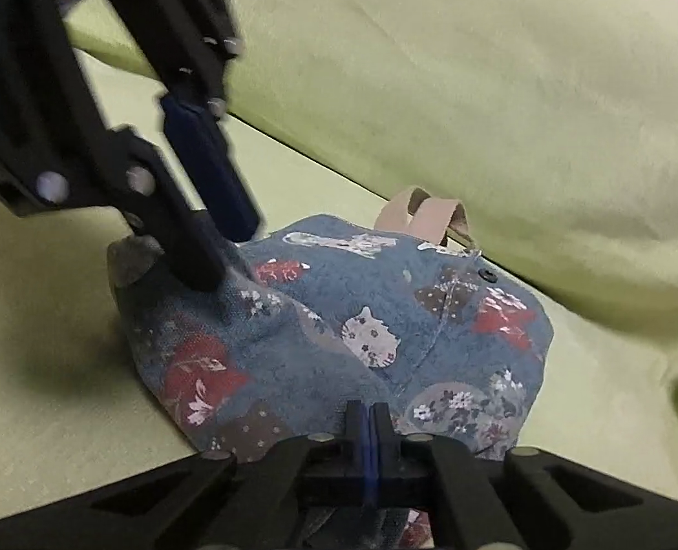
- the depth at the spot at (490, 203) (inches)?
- 19.4in
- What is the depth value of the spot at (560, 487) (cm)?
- 7.2cm
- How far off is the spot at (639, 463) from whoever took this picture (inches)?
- 11.7in
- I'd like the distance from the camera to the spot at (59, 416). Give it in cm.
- 15.3cm
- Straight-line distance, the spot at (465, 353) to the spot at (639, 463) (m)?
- 0.229m
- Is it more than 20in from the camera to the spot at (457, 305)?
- no
